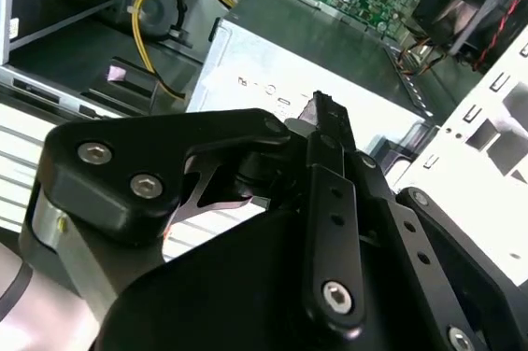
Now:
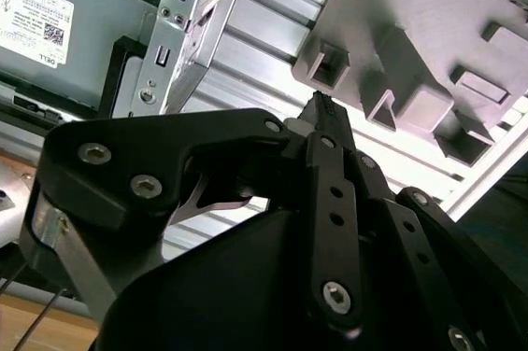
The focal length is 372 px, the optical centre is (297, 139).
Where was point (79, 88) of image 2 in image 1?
hidden
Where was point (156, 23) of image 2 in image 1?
[436, 138]
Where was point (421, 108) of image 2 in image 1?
out of view
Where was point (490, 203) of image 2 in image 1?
hidden
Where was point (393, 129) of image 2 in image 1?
[524, 183]
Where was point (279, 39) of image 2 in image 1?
hidden
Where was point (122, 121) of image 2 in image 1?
on the gripper
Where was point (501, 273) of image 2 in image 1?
on the gripper
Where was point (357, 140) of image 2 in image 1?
[476, 188]
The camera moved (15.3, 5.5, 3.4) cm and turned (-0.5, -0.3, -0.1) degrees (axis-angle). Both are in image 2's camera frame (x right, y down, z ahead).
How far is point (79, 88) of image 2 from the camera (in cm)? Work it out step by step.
In image 1: hidden, so can't triangulate
Depth ≈ 21.8 cm
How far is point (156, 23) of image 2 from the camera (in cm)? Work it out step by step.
In image 1: (436, 138)
Lens distortion: small
Without the rotation = (436, 138) rotated by (0.5, 0.3, 0.1) degrees = (438, 135)
Shift in x = 438 - 156 = 282 px
Pixels from centre = 438 - 297 = 141 px
Depth = (focal length * move right - pixels from centre * move ahead) / shift = (372 * 15.3 - 141 * 3.4) / 282 = (5691.6 - 479.4) / 282 = 5212.2 / 282 = 18.5 cm
